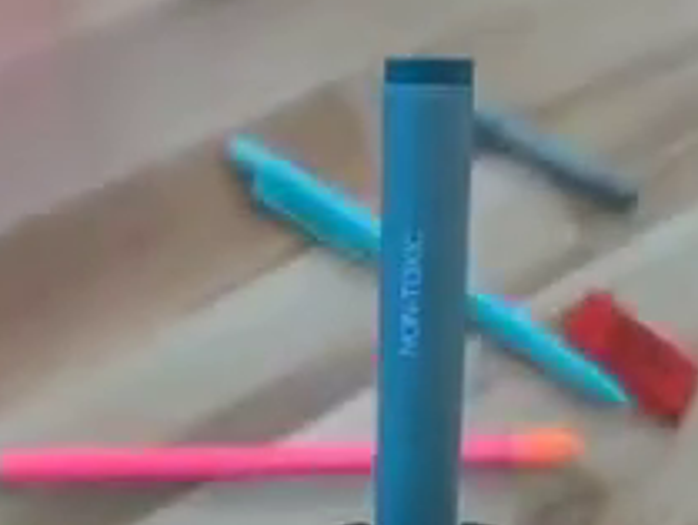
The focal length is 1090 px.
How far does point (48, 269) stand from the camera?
0.30 metres

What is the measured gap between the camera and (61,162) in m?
0.31

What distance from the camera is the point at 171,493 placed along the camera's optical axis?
0.29 meters

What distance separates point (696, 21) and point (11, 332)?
0.855 ft

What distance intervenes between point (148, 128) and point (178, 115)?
1.0cm

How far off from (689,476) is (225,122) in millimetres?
184

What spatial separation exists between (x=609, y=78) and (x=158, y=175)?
0.525 ft

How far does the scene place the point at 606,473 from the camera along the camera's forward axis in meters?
0.34

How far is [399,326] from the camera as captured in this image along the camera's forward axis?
9.6 cm

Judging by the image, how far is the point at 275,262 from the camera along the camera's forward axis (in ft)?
1.06

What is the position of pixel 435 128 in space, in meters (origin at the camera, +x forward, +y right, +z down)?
(0.093, 0.007, -0.011)

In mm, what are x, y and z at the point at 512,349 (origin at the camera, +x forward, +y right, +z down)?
(338, 51, 28)

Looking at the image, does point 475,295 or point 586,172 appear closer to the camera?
point 475,295

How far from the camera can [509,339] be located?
33.7cm

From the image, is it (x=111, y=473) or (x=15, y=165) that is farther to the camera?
(x=15, y=165)

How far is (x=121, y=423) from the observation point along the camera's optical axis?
29.5cm

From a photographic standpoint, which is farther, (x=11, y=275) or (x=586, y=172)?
(x=586, y=172)

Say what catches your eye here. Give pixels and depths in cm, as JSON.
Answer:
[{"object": "red eraser", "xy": [632, 356], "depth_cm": 34.7}, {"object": "blue pen", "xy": [419, 356], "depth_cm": 9.6}]
